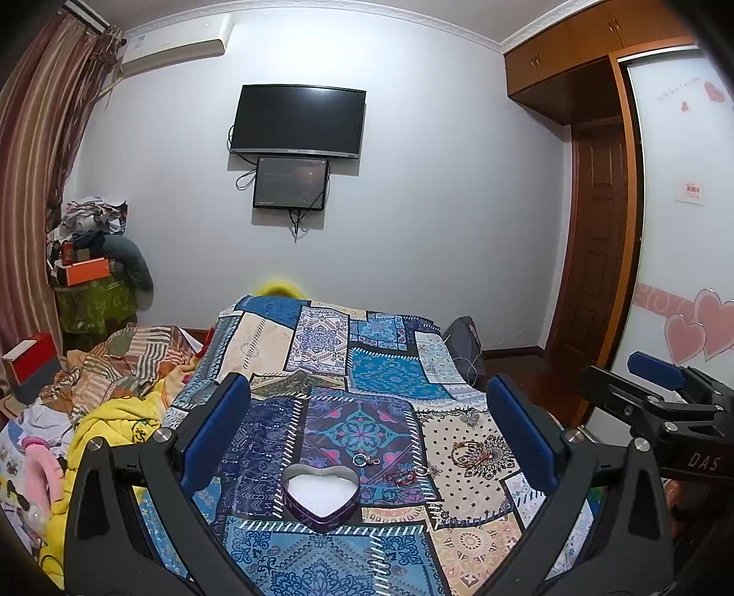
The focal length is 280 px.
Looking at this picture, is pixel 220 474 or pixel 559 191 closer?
pixel 220 474

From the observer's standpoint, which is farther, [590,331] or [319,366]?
[590,331]

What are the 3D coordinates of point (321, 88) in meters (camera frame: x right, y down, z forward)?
(-0.264, -1.176, 1.268)

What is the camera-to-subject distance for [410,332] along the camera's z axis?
3.165ft

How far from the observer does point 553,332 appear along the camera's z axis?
77.20 inches

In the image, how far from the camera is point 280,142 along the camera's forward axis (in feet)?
4.31

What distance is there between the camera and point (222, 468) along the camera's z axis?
0.32 m

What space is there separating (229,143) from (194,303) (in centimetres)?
97.9

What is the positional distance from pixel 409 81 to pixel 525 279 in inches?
64.25

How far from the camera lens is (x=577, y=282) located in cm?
171.8

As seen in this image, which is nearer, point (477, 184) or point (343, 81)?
point (343, 81)

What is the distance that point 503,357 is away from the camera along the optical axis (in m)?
2.06

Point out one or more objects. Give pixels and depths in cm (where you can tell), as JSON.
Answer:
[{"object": "coppery bangle", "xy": [466, 452]}, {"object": "rumpled yellow fleece blanket", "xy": [115, 422]}, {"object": "patchwork bedspread", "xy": [395, 372], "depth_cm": 78.2}, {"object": "clasp", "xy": [365, 460], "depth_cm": 37.3}, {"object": "dark red beaded bracelet", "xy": [406, 478]}, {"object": "heart-shaped tin", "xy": [320, 498], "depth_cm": 26.4}]

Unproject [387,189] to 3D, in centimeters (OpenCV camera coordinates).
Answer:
(11.1, -61.7, 156.1)

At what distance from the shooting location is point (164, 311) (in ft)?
4.77

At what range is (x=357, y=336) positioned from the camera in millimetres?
889

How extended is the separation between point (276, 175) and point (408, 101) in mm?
928

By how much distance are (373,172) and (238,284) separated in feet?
3.33
